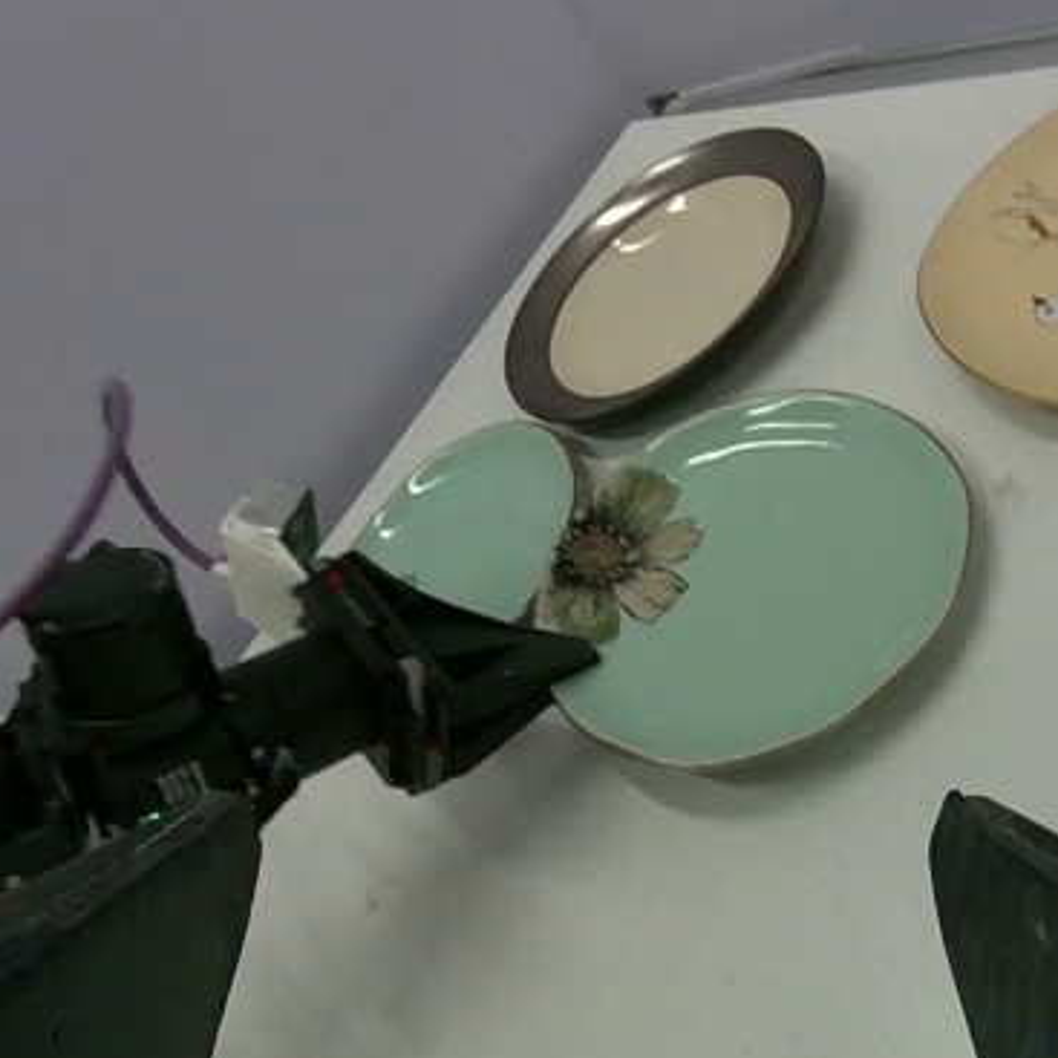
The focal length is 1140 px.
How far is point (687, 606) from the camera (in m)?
0.529
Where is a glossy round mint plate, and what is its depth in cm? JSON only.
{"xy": [759, 569], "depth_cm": 51.6}
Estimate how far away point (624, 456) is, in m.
0.633
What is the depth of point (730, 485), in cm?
55.8
